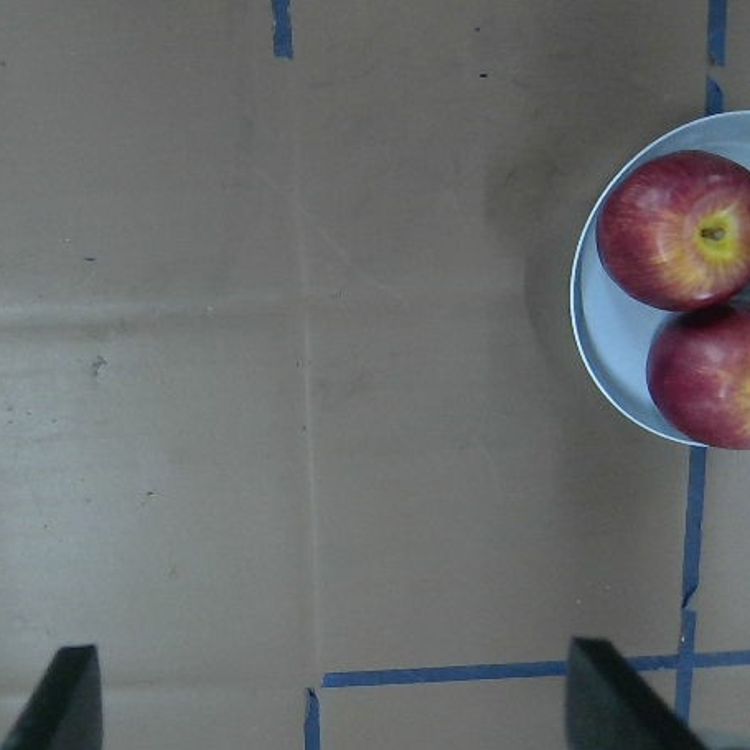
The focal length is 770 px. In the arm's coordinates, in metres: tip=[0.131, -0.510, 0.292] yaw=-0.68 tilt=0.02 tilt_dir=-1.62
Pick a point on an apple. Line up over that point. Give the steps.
Apple: pixel (684, 231)
Spot straight below the gripper: (291, 426)
Error right in the image ~ 0.186 m
Error up in the image ~ 0.103 m
Image right, in the arm's axes = (cos(yaw), sin(yaw)) = (cos(-0.68), sin(-0.68)) = (0.778, -0.629)
Image up, in the arm's axes = (-sin(yaw), cos(yaw)) = (0.629, 0.778)
Move = error right * image right + error up * image up = 0.186 * (0.778, -0.629) + 0.103 * (0.629, 0.778) = (0.209, -0.037) m
New position = tip + move = (0.131, -0.510) + (0.209, -0.037) = (0.340, -0.547) m
Distance to move = sqrt(0.209**2 + (-0.037)**2) = 0.212 m
Lined up before the move (within 0.02 m)? 0.212 >= 0.02, so no
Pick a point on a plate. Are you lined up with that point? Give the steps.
Plate: pixel (615, 327)
Spot straight below the gripper: (291, 426)
Error right in the image ~ 0.184 m
Error up in the image ~ 0.055 m
Image right, in the arm's axes = (cos(yaw), sin(yaw)) = (cos(-0.68), sin(-0.68)) = (0.778, -0.629)
Image up, in the arm's axes = (-sin(yaw), cos(yaw)) = (0.629, 0.778)
Move = error right * image right + error up * image up = 0.184 * (0.778, -0.629) + 0.055 * (0.629, 0.778) = (0.178, -0.073) m
New position = tip + move = (0.131, -0.510) + (0.178, -0.073) = (0.309, -0.583) m
Distance to move = sqrt(0.178**2 + (-0.073)**2) = 0.192 m
Lined up (within 0.02 m)? 0.192 >= 0.02, so no
